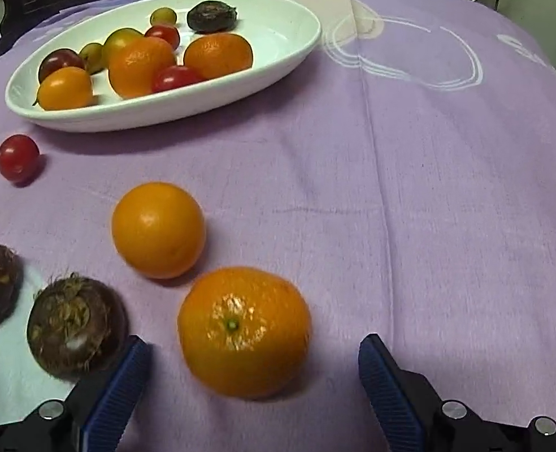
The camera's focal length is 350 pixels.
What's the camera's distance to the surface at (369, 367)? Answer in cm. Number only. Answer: 10.4
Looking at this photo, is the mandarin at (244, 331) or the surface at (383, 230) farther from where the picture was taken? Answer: surface at (383, 230)
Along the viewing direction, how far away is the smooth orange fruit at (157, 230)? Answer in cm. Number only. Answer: 11.6
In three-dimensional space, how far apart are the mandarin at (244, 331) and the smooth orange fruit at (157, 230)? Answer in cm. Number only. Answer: 4.9
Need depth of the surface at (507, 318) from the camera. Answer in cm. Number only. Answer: 12.2
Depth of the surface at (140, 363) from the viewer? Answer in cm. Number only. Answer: 10.3
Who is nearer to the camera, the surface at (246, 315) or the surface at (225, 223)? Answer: surface at (246, 315)
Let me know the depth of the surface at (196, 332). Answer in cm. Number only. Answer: 9.8
